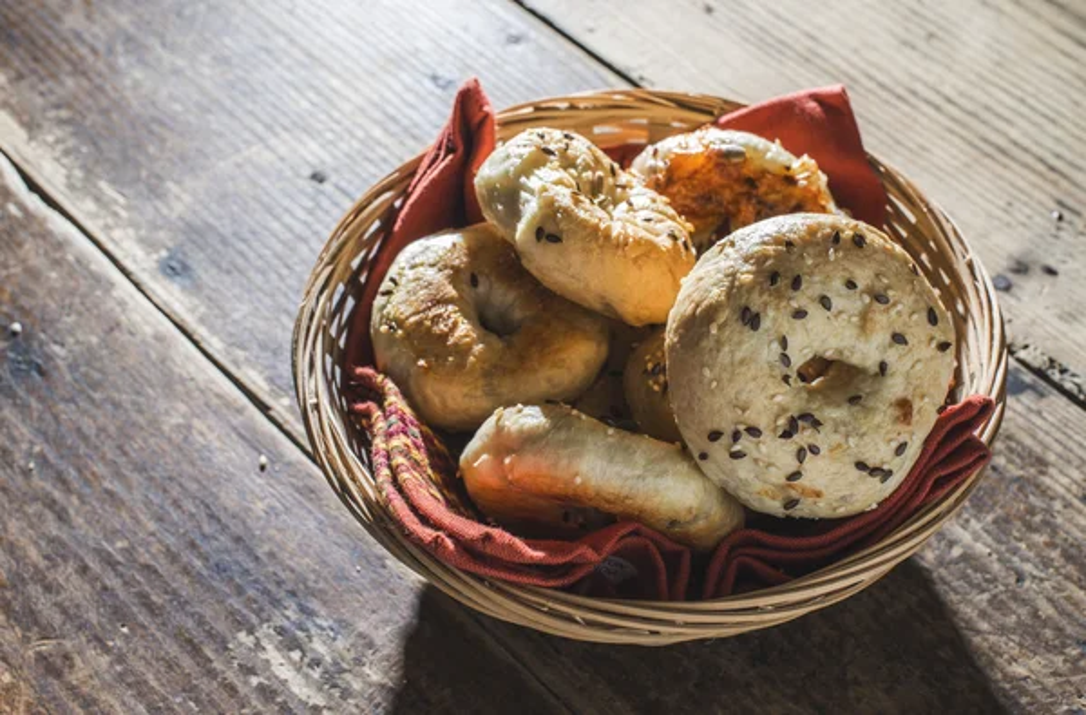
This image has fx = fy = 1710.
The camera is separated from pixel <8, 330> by 70.7 centimetres.
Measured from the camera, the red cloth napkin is 56.4 centimetres away.
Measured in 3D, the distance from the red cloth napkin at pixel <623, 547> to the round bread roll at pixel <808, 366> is 9.7 centimetres.
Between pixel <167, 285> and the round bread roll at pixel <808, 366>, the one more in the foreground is the round bread roll at pixel <808, 366>.
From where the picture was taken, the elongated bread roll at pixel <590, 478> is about 55.1 centimetres away.
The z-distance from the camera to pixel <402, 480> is 56.8 centimetres.
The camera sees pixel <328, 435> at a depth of 58.8 centimetres.
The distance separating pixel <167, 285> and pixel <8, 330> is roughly 6.8 centimetres.
